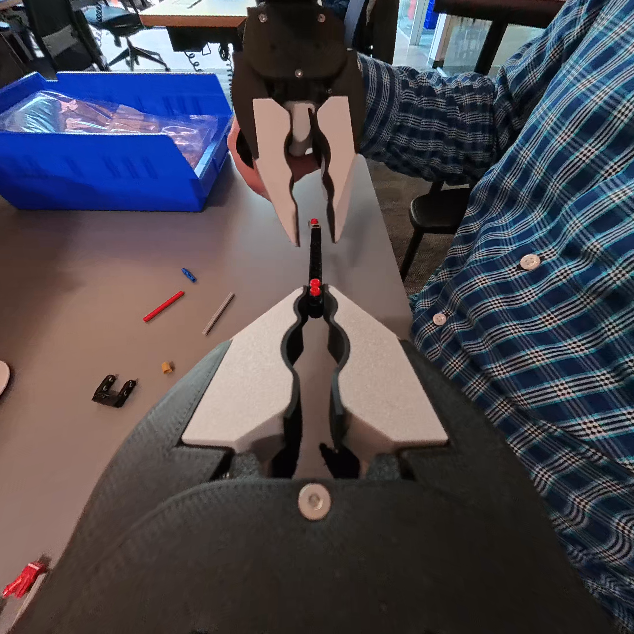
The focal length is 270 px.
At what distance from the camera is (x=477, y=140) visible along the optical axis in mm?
316

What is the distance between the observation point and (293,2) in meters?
0.18

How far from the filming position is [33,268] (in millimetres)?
315

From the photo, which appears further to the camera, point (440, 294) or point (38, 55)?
point (38, 55)

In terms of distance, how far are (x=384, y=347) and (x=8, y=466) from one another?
0.967 feet

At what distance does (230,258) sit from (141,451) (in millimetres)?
293

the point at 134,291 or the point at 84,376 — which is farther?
the point at 134,291

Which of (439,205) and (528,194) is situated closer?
(528,194)

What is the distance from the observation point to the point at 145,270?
31.3cm

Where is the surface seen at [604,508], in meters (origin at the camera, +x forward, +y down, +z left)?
(0.149, 0.107, -0.161)

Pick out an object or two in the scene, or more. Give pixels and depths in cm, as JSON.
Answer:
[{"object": "grey table", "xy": [86, 274], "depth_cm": 31.0}, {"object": "red axle", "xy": [163, 306], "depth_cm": 27.9}, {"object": "black bracket", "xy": [109, 398], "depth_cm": 22.0}, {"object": "grey axle", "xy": [218, 312], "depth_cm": 27.4}, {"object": "red pin", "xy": [314, 222], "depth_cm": 21.8}, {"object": "blue bin", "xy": [102, 164], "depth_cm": 31.8}]

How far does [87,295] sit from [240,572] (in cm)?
35.5

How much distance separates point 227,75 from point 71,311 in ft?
10.92

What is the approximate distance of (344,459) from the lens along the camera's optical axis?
203 millimetres

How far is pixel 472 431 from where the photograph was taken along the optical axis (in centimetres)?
6.5

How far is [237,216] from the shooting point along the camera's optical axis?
14.70 inches

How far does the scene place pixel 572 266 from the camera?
155mm

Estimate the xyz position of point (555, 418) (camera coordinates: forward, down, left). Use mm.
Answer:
(150, 57, -134)
